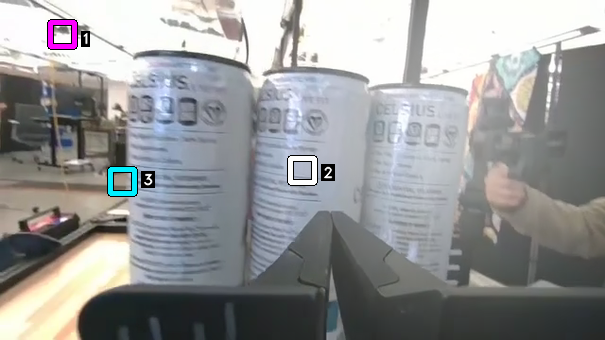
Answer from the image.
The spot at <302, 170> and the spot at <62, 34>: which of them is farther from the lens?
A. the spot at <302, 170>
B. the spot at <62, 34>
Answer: B
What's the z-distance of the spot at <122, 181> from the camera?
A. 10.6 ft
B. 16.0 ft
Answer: B
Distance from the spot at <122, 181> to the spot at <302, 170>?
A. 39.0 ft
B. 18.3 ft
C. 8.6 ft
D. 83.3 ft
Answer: B
